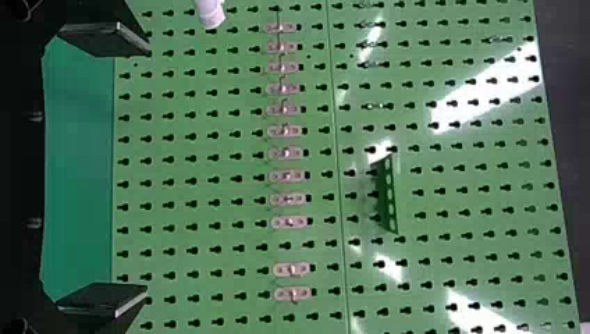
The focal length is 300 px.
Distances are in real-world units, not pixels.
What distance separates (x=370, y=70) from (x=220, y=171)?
0.414 meters

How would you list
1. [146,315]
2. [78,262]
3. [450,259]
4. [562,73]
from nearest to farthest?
[78,262], [146,315], [450,259], [562,73]

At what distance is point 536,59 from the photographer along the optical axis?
708mm

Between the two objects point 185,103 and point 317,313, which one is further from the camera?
point 185,103

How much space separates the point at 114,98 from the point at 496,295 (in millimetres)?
952

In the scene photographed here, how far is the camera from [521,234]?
2.157 feet

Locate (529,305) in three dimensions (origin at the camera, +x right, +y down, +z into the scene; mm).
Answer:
(504, 294, 642)

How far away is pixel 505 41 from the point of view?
2.357 ft

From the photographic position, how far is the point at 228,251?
645mm

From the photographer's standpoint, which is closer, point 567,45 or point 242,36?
point 242,36

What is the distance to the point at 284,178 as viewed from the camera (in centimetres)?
66.2

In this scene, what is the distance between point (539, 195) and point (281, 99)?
61.8cm

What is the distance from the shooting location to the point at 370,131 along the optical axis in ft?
2.225

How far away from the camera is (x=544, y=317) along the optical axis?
2.099 feet

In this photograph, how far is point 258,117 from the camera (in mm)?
678

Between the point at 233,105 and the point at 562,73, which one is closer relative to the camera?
the point at 233,105

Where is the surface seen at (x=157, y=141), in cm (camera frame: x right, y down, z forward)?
(-31.0, -6.4, 67.0)

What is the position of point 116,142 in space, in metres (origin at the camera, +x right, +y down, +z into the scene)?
(-0.404, -0.061, 0.669)

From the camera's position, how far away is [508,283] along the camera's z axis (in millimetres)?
646

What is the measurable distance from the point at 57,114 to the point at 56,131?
0.030m

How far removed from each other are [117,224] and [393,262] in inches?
23.76

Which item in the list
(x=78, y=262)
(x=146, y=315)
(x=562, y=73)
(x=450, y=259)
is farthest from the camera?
(x=562, y=73)

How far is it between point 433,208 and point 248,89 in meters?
0.492
